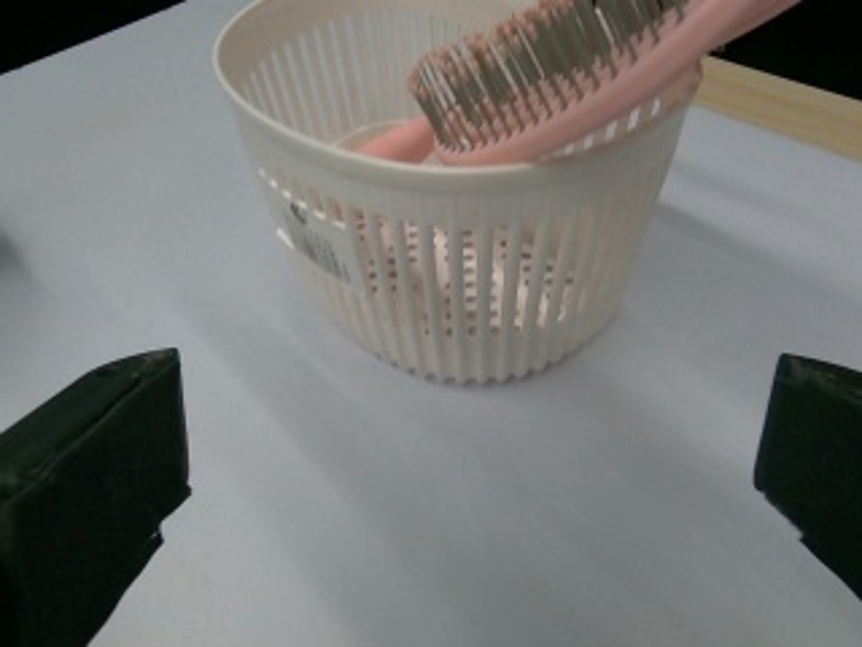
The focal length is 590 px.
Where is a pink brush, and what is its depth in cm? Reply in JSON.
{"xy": [518, 90], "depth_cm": 14.0}
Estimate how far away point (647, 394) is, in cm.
21.0
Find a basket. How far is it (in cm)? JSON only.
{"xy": [464, 262], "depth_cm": 17.5}
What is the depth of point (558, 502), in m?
0.19
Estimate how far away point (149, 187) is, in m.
0.32
